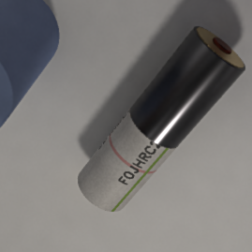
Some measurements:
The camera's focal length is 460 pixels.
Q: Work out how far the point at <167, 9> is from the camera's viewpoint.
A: approximately 14.7 cm
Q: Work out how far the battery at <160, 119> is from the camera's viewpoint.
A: approximately 14.4 cm
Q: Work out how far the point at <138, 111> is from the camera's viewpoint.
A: approximately 14.9 cm
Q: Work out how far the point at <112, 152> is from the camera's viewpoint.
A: approximately 15.6 cm
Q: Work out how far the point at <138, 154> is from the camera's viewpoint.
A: approximately 15.1 cm
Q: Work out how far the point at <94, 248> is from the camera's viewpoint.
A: approximately 20.2 cm
